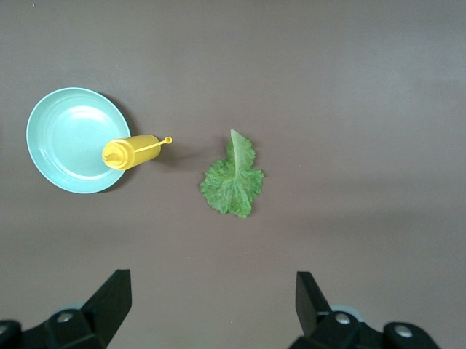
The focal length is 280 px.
1. How far do I need to slide sideways to line up with the yellow squeeze bottle? No need to be exact. Answer in a sentence.
That's 6 in to the left.
2. If the jaws kept going straight ahead, would they pass within 0.9 in of the leaf? (Y/N)
Y
3. Determine the axial distance between the fingertips and the yellow squeeze bottle. No need to be exact. Tell me briefly.
Close to 10 in.
